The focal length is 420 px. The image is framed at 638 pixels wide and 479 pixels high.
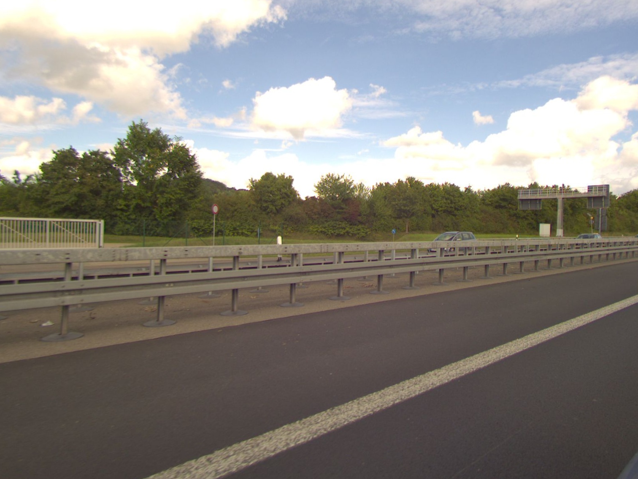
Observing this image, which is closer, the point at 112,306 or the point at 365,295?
the point at 112,306

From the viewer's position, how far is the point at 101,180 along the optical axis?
150ft

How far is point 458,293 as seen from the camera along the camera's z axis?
9860mm

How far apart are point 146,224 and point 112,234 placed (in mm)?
3336

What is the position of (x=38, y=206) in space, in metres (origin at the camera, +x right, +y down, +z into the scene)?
(-27.00, -3.04, 40.88)

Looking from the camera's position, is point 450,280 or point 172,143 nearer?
point 450,280

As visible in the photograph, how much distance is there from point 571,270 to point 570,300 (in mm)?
8472

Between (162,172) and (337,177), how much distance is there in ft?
120

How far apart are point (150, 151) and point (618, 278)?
4136 centimetres

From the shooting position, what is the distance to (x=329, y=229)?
7307 centimetres

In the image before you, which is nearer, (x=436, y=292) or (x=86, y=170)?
(x=436, y=292)

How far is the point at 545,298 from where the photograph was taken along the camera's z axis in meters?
9.29

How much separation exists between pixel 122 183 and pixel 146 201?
9.71 ft

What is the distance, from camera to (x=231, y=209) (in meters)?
68.8

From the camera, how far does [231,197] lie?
70.2 metres

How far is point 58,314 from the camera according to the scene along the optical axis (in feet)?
25.2

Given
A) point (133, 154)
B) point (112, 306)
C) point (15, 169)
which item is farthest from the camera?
point (133, 154)

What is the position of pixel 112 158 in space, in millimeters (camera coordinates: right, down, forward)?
(-21050, -7948, 43017)

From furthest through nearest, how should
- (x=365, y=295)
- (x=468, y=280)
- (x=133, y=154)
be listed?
(x=133, y=154) → (x=468, y=280) → (x=365, y=295)

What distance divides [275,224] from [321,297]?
63.3 m

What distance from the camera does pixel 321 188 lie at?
77372mm

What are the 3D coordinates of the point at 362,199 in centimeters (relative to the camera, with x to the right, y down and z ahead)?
(800, -704, 7672)

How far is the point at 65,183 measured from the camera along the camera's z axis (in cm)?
3950
